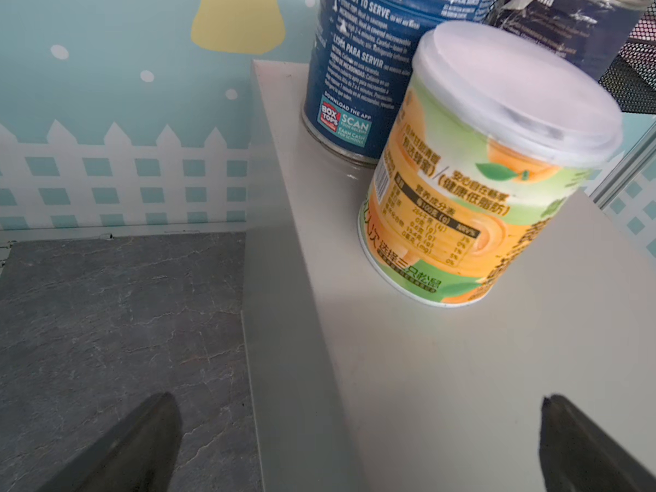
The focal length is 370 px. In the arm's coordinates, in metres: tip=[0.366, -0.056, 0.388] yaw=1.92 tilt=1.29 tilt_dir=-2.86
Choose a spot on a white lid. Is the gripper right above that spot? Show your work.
White lid: pixel (525, 91)
Spot straight below the gripper: (331, 455)
Offset right in the picture ≈ 0.042 m
Offset up in the picture ≈ 0.073 m
Picture right, in the arm's axes = (cos(yaw), sin(yaw)) = (cos(1.92), sin(1.92)) = (-0.342, 0.940)
Picture up, in the arm's axes = (-sin(yaw), cos(yaw)) = (-0.940, -0.342)
Move = offset right × picture right + offset up × picture up = 0.042 × (-0.342, 0.940) + 0.073 × (-0.940, -0.342) = (-0.083, 0.015) m
Goal = tip + move = (0.366, -0.056) + (-0.083, 0.015) = (0.283, -0.041) m
Length of the move = √((-0.083)² + 0.015²) = 0.084 m
Lined up (within 0.02 m)? 0.084 ≥ 0.02, so no
